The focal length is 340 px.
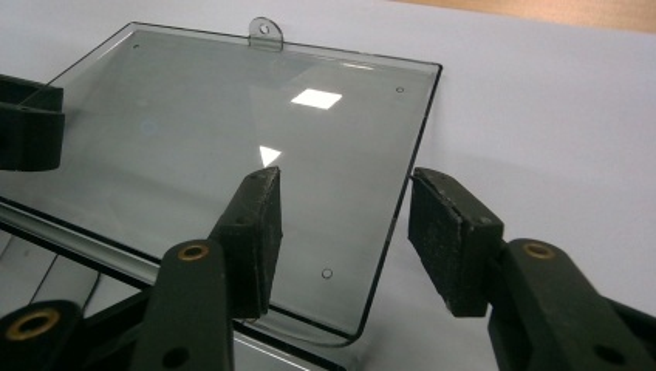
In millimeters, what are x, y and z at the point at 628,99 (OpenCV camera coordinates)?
(123, -35, 136)

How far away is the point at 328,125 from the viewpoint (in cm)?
15.8

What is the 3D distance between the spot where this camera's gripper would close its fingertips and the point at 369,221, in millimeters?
29

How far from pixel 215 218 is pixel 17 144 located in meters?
0.08

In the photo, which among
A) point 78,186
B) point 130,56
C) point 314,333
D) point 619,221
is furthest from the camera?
point 130,56

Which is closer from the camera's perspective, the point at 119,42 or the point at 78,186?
the point at 78,186

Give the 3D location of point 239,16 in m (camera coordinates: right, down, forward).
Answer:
(-0.051, -0.099, 0.195)

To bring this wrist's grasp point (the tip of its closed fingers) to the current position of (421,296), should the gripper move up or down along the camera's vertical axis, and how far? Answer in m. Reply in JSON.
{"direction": "down", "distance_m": 0.035}

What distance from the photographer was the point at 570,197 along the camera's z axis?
12.8 centimetres

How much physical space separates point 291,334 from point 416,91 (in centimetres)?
11.9

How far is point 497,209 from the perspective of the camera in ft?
0.43

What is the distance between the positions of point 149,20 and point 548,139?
231mm

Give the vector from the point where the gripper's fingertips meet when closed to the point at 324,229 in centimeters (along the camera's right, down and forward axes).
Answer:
(-1.0, 1.2, 2.9)

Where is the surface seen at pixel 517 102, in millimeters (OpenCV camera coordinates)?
(82, -36, 145)

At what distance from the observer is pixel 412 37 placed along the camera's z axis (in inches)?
6.57

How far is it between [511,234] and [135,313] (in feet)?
0.41

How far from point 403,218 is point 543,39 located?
0.11m

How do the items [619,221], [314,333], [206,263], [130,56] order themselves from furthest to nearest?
[130,56]
[619,221]
[314,333]
[206,263]

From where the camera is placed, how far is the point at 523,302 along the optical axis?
0.188ft

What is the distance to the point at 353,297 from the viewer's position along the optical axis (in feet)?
0.42

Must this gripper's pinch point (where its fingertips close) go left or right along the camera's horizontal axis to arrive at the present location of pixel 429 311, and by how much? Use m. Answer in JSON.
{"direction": "right", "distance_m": 0.029}

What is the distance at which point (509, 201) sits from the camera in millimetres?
131

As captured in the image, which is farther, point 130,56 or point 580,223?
point 130,56

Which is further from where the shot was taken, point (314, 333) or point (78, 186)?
point (78, 186)

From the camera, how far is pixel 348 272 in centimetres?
13.3

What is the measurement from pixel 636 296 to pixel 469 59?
11.2cm

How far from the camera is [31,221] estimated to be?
0.12 m
